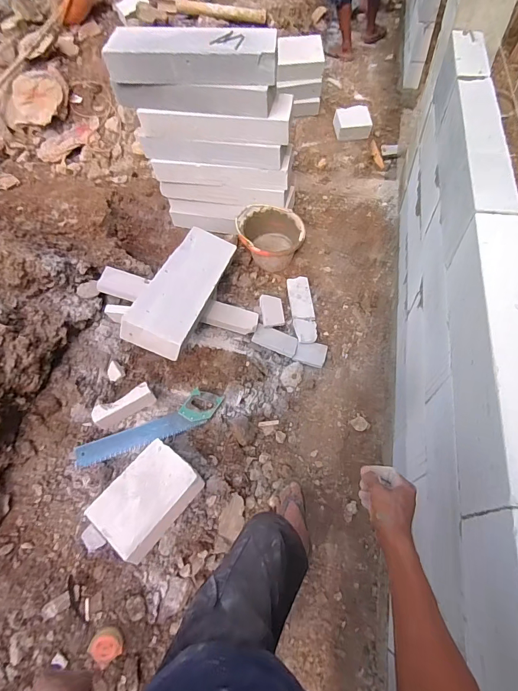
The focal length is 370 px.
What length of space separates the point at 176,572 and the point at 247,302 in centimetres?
95.7

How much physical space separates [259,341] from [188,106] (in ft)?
2.930

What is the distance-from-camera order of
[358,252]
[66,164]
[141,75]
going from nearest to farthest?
[141,75], [358,252], [66,164]

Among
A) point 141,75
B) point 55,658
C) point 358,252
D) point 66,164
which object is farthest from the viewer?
point 66,164

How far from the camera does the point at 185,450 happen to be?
4.088ft

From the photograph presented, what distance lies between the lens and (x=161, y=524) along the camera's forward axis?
1.106 m

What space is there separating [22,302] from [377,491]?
1.184 meters

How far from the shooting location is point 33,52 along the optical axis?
6.666 feet

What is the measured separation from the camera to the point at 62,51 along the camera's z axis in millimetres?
2048

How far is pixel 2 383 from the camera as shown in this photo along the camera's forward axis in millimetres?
1107

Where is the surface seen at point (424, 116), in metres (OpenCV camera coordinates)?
(0.648, -0.895, 1.366)

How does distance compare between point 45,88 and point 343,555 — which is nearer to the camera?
point 343,555

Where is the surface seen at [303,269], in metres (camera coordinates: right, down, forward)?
(0.207, -0.347, 1.642)

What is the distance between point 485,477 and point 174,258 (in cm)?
115.4

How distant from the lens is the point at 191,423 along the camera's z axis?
128.0 centimetres

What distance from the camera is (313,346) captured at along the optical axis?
4.743 feet

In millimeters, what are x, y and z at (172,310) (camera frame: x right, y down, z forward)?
(-273, -114, 1204)

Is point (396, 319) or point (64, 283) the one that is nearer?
point (64, 283)

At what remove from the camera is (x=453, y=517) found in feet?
2.203

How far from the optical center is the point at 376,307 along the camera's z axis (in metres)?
1.545

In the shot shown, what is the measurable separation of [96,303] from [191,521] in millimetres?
812

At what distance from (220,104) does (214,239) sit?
1.547 feet
